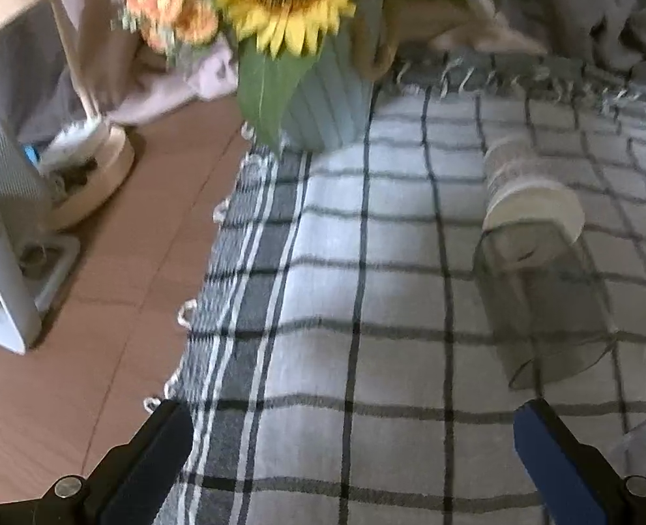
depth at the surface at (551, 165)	33.2 cm
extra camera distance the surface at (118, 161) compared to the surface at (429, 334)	17.5 cm
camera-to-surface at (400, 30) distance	41.7 cm
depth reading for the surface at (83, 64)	45.8 cm
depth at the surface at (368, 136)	39.5 cm
